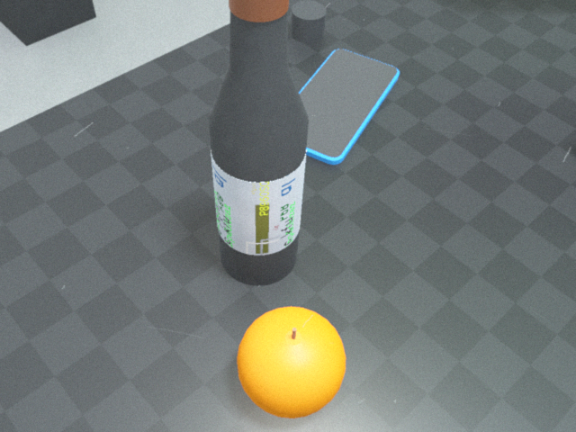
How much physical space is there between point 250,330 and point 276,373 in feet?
0.115

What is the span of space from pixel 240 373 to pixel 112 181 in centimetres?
22.5

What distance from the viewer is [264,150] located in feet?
1.105

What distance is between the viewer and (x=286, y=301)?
1.435ft

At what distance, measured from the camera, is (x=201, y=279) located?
44.7 centimetres

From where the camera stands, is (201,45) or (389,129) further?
(201,45)

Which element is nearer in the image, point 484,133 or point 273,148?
point 273,148

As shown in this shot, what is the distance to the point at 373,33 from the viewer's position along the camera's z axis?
65.6 cm

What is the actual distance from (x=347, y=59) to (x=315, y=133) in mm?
117

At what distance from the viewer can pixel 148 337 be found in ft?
1.363

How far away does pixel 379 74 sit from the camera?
0.598 meters

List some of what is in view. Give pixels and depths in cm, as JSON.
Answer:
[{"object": "bottle", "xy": [258, 148], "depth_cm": 33.6}]

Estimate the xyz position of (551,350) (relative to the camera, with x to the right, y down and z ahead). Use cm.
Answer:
(18.6, 9.5, 42.1)

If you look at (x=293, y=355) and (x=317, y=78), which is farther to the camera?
(x=317, y=78)

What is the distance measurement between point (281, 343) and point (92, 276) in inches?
6.87

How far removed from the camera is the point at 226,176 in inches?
14.24

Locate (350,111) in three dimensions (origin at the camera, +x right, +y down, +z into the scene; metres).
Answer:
(0.059, -0.099, 0.561)

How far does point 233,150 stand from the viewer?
0.340 meters
